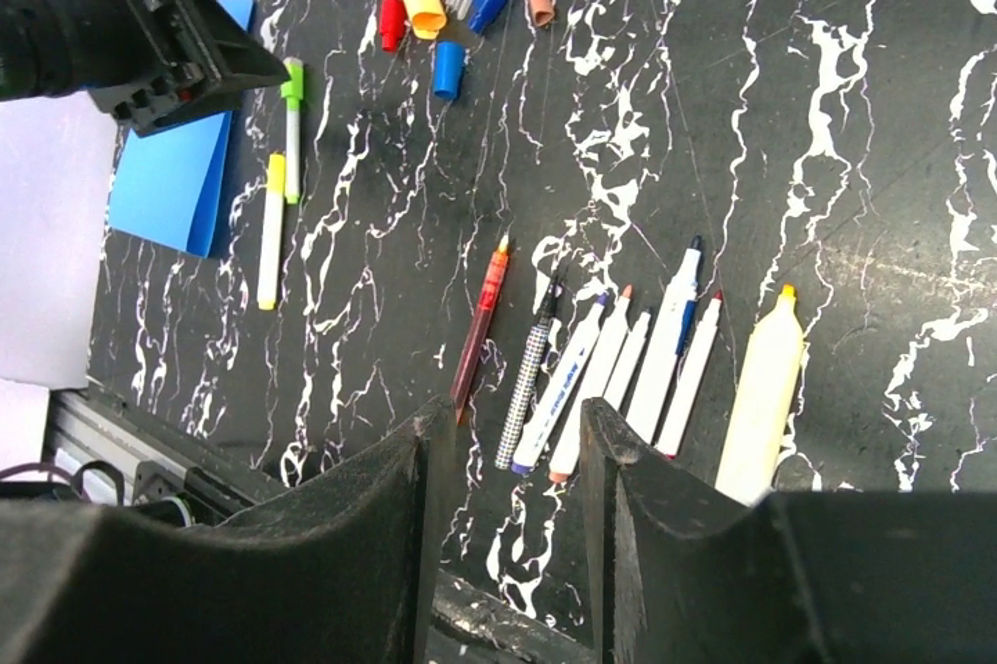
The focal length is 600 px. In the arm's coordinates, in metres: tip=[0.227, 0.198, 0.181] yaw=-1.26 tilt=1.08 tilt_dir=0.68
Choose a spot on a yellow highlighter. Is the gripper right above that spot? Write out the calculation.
Yellow highlighter: pixel (274, 199)
Spot straight below the gripper: (719, 400)
Gap right in the image ≈ -0.339 m
Gap up in the image ≈ 0.158 m
Image right, in the arm's axes = (cos(yaw), sin(yaw)) = (cos(-1.26), sin(-1.26)) = (0.306, -0.952)
Image up, in the arm's axes = (-sin(yaw), cos(yaw)) = (0.952, 0.306)
Move = gap right · image right + gap up · image up = -0.339 · (0.306, -0.952) + 0.158 · (0.952, 0.306) = (0.047, 0.371) m
New position = tip + move = (0.227, 0.198) + (0.047, 0.371) = (0.274, 0.569) m
Length of the move = √(0.047² + 0.371²) = 0.374 m
Lined up (within 0.02 m)? 0.374 ≥ 0.02, so no
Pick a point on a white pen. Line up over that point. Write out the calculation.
White pen: pixel (539, 428)
Spot straight below the gripper: (719, 400)
Gap right in the image ≈ -0.098 m
Gap up in the image ≈ -0.015 m
Image right, in the arm's axes = (cos(yaw), sin(yaw)) = (cos(-1.26), sin(-1.26)) = (0.306, -0.952)
Image up, in the arm's axes = (-sin(yaw), cos(yaw)) = (0.952, 0.306)
Move = gap right · image right + gap up · image up = -0.098 · (0.306, -0.952) + (-0.015) · (0.952, 0.306) = (-0.044, 0.089) m
New position = tip + move = (0.227, 0.198) + (-0.044, 0.089) = (0.183, 0.287) m
Length of the move = √((-0.044)² + 0.089²) = 0.099 m
Lined up already (within 0.02 m)? 0.099 ≥ 0.02, so no
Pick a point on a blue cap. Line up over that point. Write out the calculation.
Blue cap: pixel (449, 51)
Spot straight below the gripper: (719, 400)
Gap right in the image ≈ -0.155 m
Gap up in the image ≈ 0.218 m
Image right, in the arm's axes = (cos(yaw), sin(yaw)) = (cos(-1.26), sin(-1.26)) = (0.306, -0.952)
Image up, in the arm's axes = (-sin(yaw), cos(yaw)) = (0.952, 0.306)
Move = gap right · image right + gap up · image up = -0.155 · (0.306, -0.952) + 0.218 · (0.952, 0.306) = (0.160, 0.214) m
New position = tip + move = (0.227, 0.198) + (0.160, 0.214) = (0.387, 0.412) m
Length of the move = √(0.160² + 0.214²) = 0.267 m
Lined up already (within 0.02 m)? 0.267 ≥ 0.02, so no
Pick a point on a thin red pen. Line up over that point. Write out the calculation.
Thin red pen: pixel (495, 277)
Spot straight below the gripper: (719, 400)
Gap right in the image ≈ -0.127 m
Gap up in the image ≈ 0.073 m
Image right, in the arm's axes = (cos(yaw), sin(yaw)) = (cos(-1.26), sin(-1.26)) = (0.306, -0.952)
Image up, in the arm's axes = (-sin(yaw), cos(yaw)) = (0.952, 0.306)
Move = gap right · image right + gap up · image up = -0.127 · (0.306, -0.952) + 0.073 · (0.952, 0.306) = (0.031, 0.143) m
New position = tip + move = (0.227, 0.198) + (0.031, 0.143) = (0.258, 0.341) m
Length of the move = √(0.031² + 0.143²) = 0.146 m
Lined up already (within 0.02 m)? 0.146 ≥ 0.02, so no
